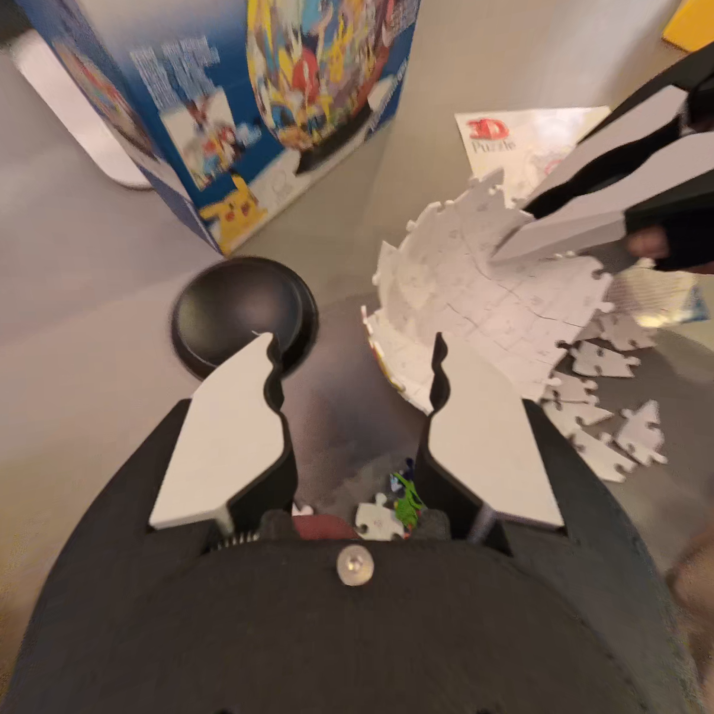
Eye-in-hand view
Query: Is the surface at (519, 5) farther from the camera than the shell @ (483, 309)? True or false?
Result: True
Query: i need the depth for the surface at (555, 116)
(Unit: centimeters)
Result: 27.3 centimeters
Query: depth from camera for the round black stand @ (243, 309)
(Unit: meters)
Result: 0.185 meters
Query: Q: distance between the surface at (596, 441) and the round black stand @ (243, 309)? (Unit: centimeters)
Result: 24.4 centimeters
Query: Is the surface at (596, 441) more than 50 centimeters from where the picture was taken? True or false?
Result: False
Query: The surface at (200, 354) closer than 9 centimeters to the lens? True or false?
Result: False
